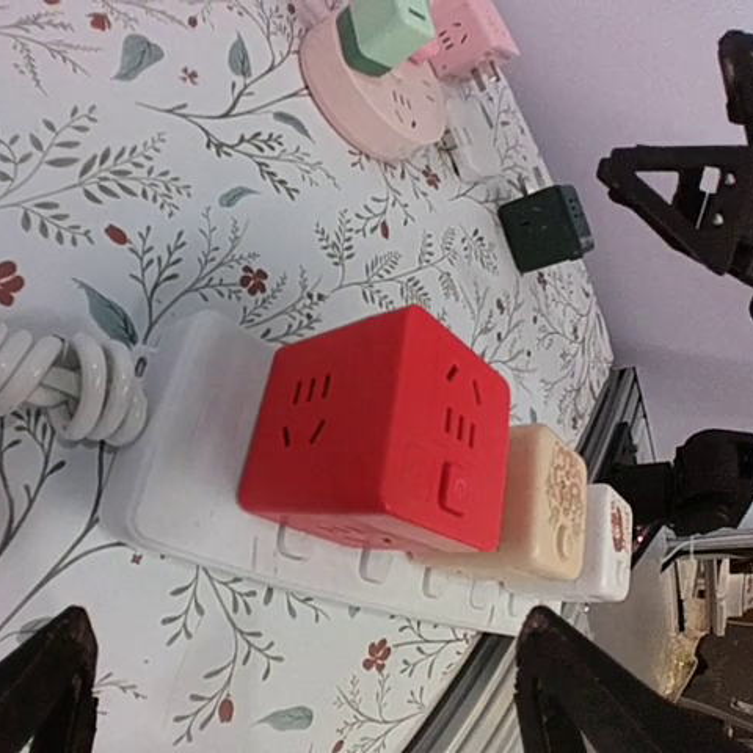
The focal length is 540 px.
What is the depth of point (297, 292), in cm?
23.7
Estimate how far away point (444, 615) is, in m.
0.222
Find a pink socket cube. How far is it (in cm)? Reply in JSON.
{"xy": [472, 35], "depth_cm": 34.1}
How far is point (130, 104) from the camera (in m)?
0.194
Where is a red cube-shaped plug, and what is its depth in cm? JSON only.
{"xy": [378, 451], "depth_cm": 12.7}
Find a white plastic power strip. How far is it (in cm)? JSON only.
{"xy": [170, 501], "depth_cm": 14.8}
